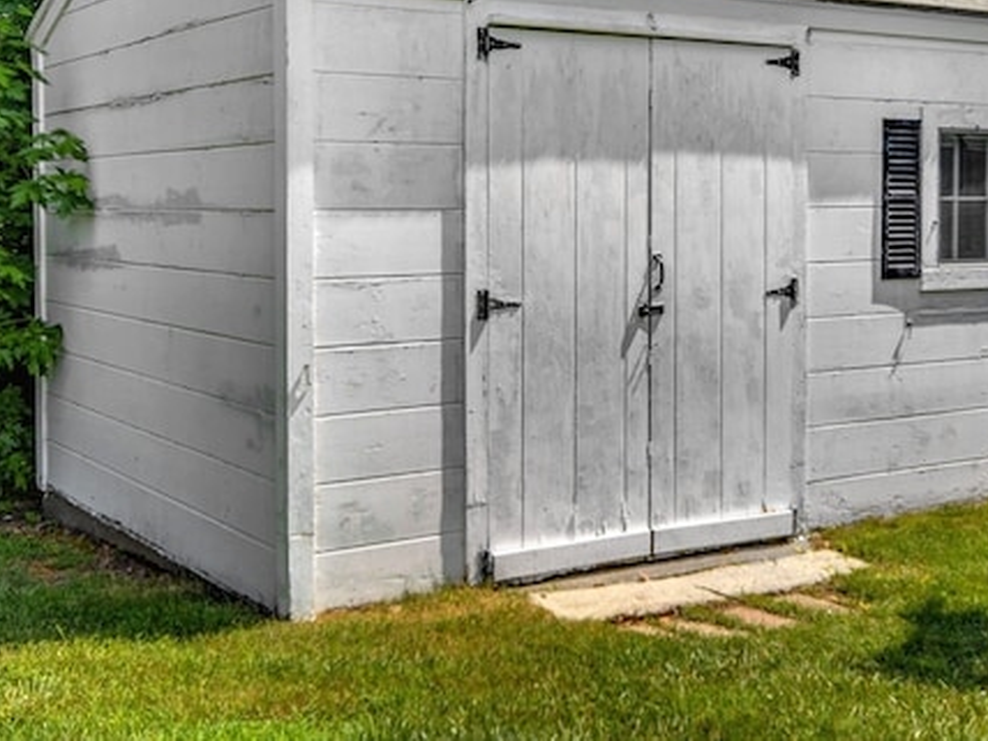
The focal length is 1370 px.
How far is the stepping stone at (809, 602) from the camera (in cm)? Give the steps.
Edge pixels: (778, 597), (848, 607)
Physical span: about 25.5 cm
Apparent span = sqrt((848 - 778)^2 + (607 - 597)^2) = 71 px
Depth = focal length * physical span / apparent span = 1370 * 25.5 / 71 = 492.0 cm
